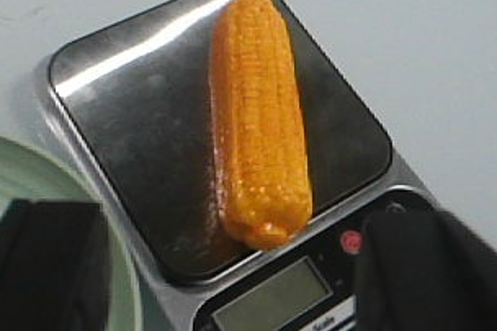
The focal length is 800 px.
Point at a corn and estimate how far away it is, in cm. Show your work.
Position in the image: (259, 120)
Edge pixels: (212, 125), (302, 116)
Span in pixels = √((302 − 212)² + (125 − 116)²) = 90 px
Real span ≈ 4.2 cm
Depth = focal length × real span ÷ span in pixels = 800 × 4.2 ÷ 90 = 37.3 cm
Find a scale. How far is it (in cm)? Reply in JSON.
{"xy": [262, 320], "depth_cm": 36.4}
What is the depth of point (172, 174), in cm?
38.0
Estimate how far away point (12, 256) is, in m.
0.10
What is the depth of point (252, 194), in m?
0.34
